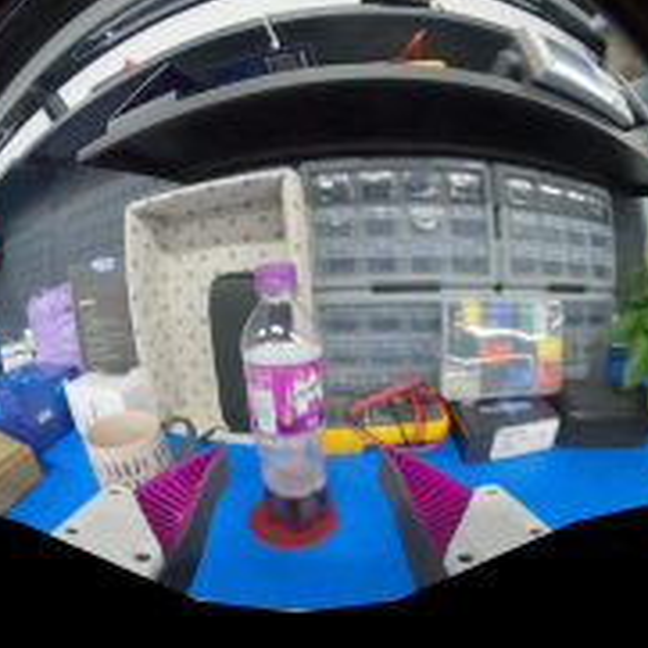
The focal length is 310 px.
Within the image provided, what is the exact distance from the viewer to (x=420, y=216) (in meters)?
0.459

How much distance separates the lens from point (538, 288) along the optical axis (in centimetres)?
44.8

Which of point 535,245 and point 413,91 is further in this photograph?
point 535,245

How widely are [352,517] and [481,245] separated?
1.426 feet

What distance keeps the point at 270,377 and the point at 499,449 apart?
342 millimetres

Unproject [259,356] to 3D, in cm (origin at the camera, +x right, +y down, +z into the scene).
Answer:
(-4.9, 2.5, 23.6)

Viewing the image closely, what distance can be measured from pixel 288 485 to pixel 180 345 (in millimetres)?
374

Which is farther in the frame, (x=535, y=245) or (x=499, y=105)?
(x=535, y=245)

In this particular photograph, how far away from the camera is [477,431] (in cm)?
36.2

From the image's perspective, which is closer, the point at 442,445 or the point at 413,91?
the point at 413,91

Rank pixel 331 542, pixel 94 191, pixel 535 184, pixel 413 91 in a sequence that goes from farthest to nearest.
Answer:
pixel 94 191 → pixel 535 184 → pixel 413 91 → pixel 331 542

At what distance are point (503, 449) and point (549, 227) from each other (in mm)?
377

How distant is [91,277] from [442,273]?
0.630 metres

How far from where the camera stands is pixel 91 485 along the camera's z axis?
0.312m

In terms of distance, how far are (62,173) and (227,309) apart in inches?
40.29

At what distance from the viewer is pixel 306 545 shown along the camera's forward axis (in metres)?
0.261

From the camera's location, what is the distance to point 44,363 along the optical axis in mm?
496

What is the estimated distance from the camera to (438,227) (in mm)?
458

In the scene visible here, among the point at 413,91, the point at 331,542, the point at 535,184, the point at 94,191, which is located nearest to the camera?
the point at 331,542

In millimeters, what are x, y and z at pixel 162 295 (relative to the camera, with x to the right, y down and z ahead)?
(-283, -52, 502)

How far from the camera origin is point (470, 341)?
0.432m

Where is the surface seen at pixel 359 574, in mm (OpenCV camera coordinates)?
(40, 234, 221)

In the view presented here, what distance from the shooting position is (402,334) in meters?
0.503
